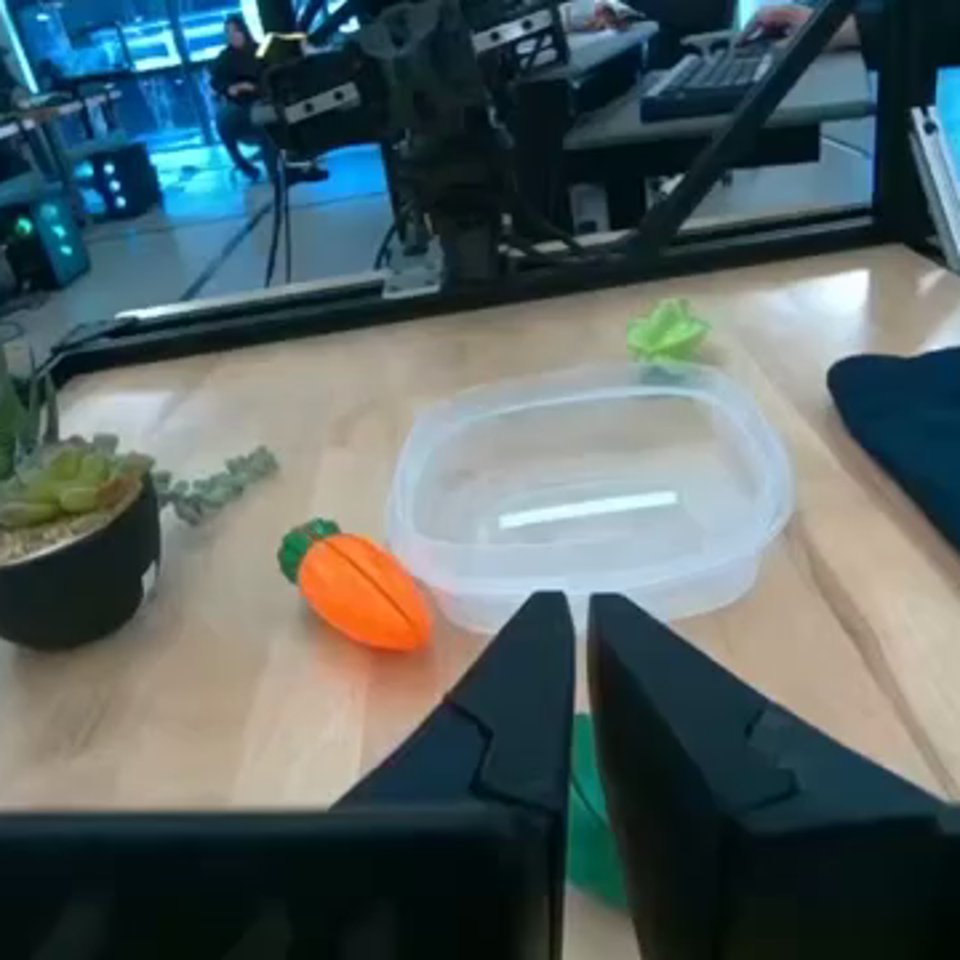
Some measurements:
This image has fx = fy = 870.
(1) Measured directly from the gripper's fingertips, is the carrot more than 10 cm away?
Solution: yep
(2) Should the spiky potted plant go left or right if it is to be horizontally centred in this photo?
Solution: right
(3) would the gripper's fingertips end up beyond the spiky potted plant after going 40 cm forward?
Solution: yep
